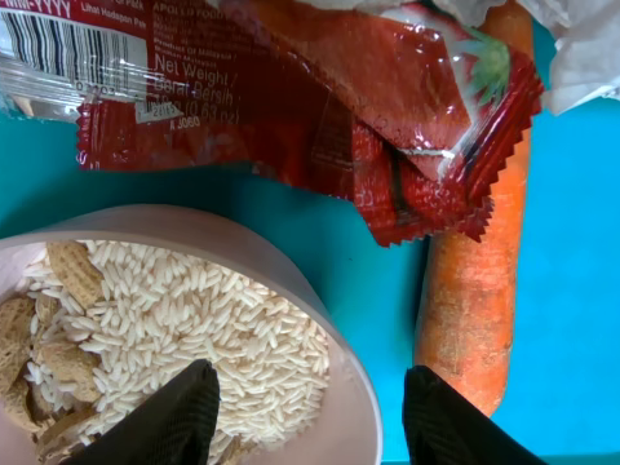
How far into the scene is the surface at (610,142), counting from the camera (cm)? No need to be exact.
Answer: 12 cm
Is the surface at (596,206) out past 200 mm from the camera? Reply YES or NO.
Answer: NO
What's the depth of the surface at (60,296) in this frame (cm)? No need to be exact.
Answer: 12 cm
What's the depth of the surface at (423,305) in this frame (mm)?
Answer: 127 mm
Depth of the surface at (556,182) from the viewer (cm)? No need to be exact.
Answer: 13 cm
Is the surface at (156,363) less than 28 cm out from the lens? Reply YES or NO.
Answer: YES
